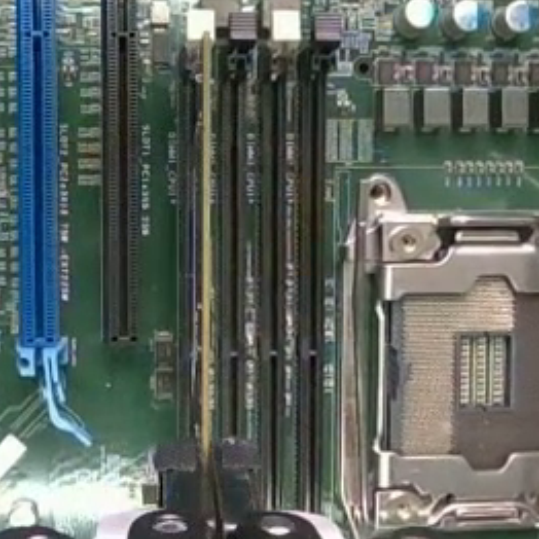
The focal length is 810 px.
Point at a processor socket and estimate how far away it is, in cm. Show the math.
Position in the image: (480, 373)
Edges: (477, 527), (483, 215)
Apparent span = √((483 - 477)² + (527 - 215)²) = 312 px
Real span ≈ 8.2 cm
Depth = focal length × real span / apparent span = 810 × 8.2 / 312 = 21.3 cm
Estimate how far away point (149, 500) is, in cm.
21.0
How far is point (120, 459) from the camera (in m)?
0.21
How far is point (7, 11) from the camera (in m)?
0.20
